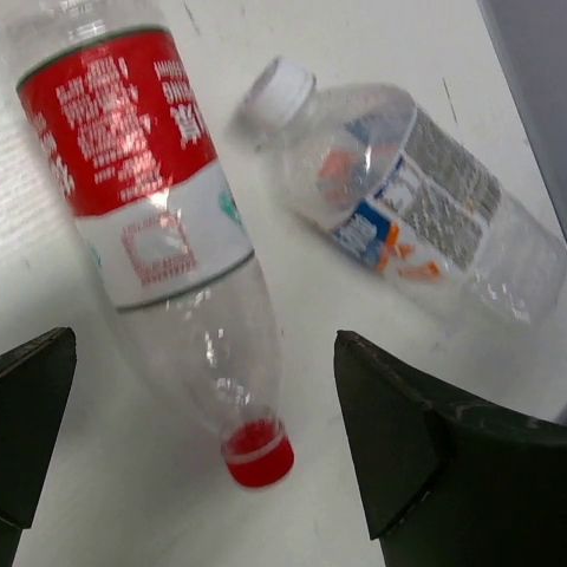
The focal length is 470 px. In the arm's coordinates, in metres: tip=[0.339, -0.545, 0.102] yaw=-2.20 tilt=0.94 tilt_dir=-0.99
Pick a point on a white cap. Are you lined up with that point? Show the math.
White cap: at (284, 85)
Spot straight below the gripper: (172, 330)
Error right in the image ≈ 0.050 m
Error up in the image ≈ 0.101 m
Image right, in the arm's axes = (cos(yaw), sin(yaw)) = (cos(-2.20), sin(-2.20)) = (-0.589, -0.808)
Image up, in the arm's axes = (-sin(yaw), cos(yaw)) = (0.808, -0.589)
Move = error right · image right + error up · image up = 0.050 · (-0.589, -0.808) + 0.101 · (0.808, -0.589) = (0.052, -0.100) m
Target = tip + move = (0.339, -0.545) + (0.052, -0.100) = (0.391, -0.645) m
Distance to move = √(0.052² + (-0.100)²) = 0.113 m
Lined up (within 0.02 m)? 0.113 ≥ 0.02, so no
